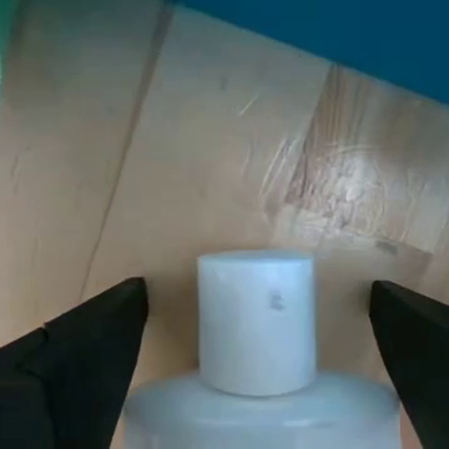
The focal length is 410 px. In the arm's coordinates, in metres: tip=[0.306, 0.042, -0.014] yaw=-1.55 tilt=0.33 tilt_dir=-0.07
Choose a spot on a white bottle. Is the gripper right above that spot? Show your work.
White bottle: at (258, 403)
Going straight down, the gripper lands at: (260, 294)
Error right in the picture ≈ -0.003 m
Error up in the picture ≈ -0.016 m
Picture right, in the arm's axes = (cos(yaw), sin(yaw)) = (cos(-1.55), sin(-1.55)) = (0.021, -1.000)
Picture up, in the arm's axes = (-sin(yaw), cos(yaw)) = (1.000, 0.021)
Move = error right × picture right + error up × picture up = -0.003 × (0.021, -1.000) + (-0.016) × (1.000, 0.021) = (-0.016, 0.003) m
Goal = tip + move = (0.306, 0.042) + (-0.016, 0.003) = (0.290, 0.045) m
Distance to move = √((-0.016)² + 0.003²) = 0.016 m
Lined up (within 0.02 m)? 0.016 < 0.02, so yes
